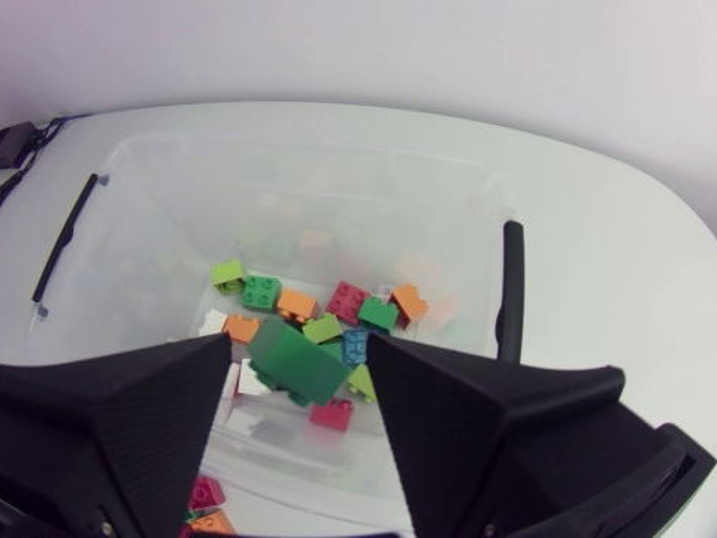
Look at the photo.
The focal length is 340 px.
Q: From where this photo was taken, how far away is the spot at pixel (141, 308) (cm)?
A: 24.9 centimeters
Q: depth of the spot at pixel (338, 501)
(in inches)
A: 4.6 inches
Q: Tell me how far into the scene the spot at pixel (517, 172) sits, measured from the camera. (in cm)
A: 39.1 centimeters
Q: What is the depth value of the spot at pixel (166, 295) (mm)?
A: 281 millimeters
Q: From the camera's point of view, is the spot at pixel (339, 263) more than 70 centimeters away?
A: no
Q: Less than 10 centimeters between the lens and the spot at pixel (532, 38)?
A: no
